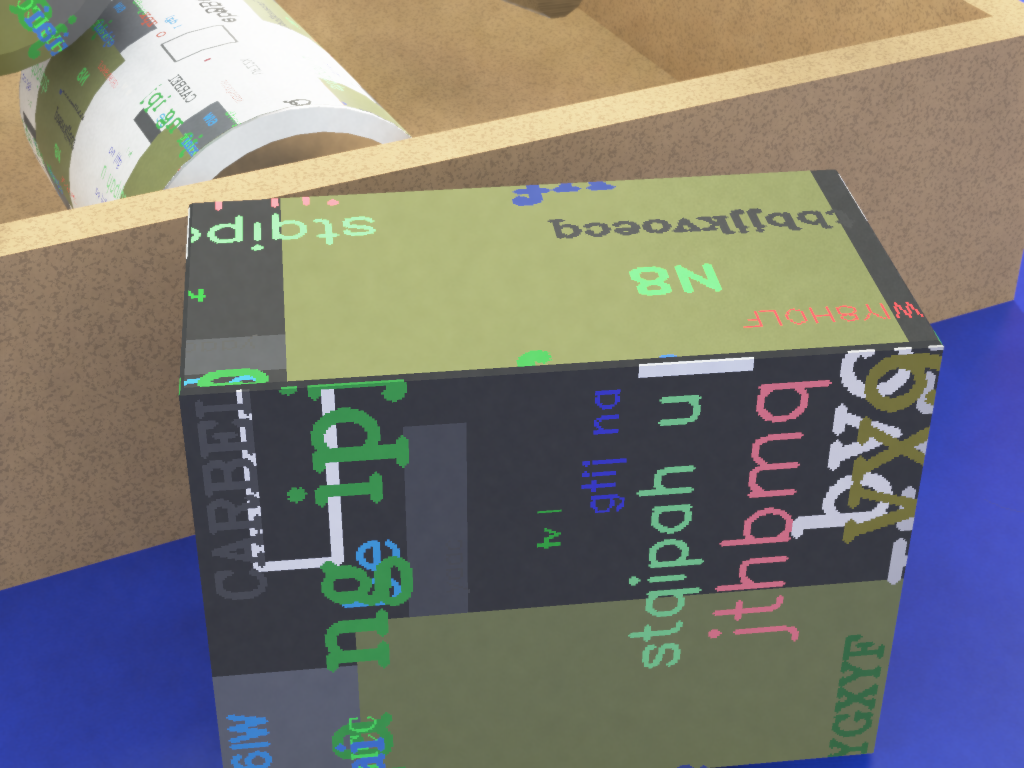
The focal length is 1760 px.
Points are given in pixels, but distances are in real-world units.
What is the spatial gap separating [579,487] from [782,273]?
0.049 meters

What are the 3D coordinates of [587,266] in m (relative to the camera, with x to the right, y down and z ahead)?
(0.012, -0.019, 0.289)

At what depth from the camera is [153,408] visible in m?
0.351

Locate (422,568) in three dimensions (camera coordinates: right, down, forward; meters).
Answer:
(-0.014, 0.030, 0.282)

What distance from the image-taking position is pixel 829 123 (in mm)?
394

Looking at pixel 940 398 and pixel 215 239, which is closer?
pixel 215 239

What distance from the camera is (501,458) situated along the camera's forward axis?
27.2cm

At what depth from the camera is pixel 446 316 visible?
0.275 m

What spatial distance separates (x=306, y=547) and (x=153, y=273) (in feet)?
0.272

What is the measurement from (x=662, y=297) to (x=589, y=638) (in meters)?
0.059

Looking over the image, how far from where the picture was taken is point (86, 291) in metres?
0.330

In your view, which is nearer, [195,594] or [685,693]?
[685,693]

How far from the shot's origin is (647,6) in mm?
563

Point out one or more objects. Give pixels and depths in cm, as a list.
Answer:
- box (551, 472): 27.5 cm

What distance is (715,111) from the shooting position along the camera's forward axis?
37.7 cm

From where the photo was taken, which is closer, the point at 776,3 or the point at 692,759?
the point at 692,759

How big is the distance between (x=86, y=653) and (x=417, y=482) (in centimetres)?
10.4

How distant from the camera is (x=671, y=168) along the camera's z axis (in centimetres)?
37.9
